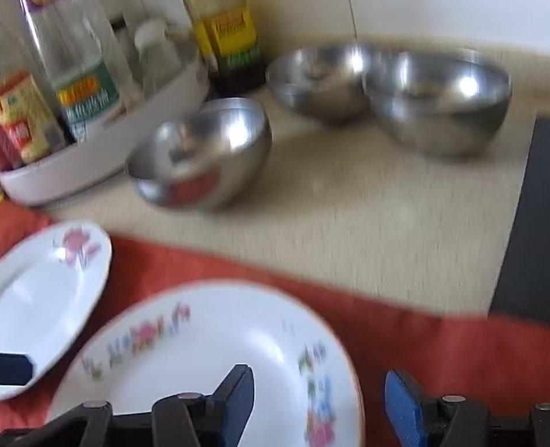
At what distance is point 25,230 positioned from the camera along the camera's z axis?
0.39 meters

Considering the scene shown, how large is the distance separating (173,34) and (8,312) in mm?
424

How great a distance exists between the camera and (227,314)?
235 mm

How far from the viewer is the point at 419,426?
0.09 m

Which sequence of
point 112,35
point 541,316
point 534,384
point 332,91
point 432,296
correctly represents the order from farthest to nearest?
point 112,35, point 332,91, point 432,296, point 541,316, point 534,384

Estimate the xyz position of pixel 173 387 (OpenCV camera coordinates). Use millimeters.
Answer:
(-55, 84, 210)

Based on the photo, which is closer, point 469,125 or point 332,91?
point 469,125

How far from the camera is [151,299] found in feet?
0.81

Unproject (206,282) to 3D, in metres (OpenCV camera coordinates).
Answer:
(-0.043, 0.036, 0.269)

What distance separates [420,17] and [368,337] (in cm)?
34.9

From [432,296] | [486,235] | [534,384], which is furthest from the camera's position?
[486,235]

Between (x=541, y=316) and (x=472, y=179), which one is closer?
(x=541, y=316)

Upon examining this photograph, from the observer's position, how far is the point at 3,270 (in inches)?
13.47

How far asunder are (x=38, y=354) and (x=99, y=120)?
0.23m

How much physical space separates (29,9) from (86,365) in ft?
1.02

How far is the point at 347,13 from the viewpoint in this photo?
0.44 m

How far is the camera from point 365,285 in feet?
0.79

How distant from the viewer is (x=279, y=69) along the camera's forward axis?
0.40 m

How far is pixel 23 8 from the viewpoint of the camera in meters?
0.31

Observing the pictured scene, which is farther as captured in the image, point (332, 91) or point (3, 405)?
point (332, 91)

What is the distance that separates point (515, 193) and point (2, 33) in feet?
1.54

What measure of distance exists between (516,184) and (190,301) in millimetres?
232

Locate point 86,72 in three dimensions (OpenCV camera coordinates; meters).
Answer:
(-0.177, -0.144, 0.359)
